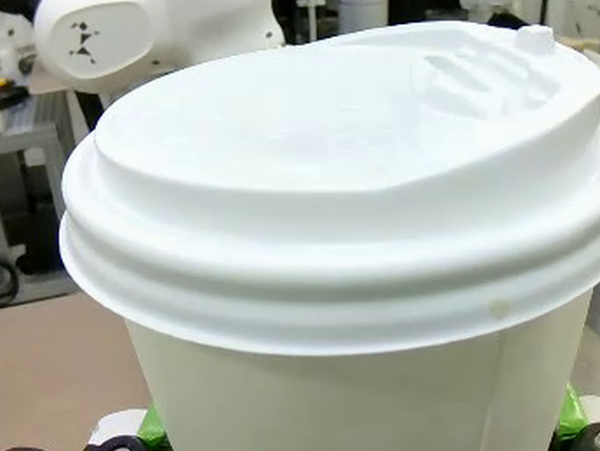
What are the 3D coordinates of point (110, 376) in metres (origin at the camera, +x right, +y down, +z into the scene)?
(-0.237, 0.189, 0.752)

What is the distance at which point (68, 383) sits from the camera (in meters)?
0.739

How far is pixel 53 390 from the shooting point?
73.0cm

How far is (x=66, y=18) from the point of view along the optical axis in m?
0.374

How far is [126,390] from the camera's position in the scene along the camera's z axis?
72.9cm

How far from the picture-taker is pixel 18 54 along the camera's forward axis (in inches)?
102.73

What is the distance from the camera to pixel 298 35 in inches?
185.21

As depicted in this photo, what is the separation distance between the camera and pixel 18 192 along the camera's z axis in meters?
2.713

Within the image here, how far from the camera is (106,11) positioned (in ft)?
1.216

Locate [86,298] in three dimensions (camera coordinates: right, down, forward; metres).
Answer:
(-0.317, 0.110, 0.901)

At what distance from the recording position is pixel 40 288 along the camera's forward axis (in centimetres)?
255.1

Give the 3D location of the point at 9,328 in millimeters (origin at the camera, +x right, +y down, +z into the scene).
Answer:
(-416, 150, 836)
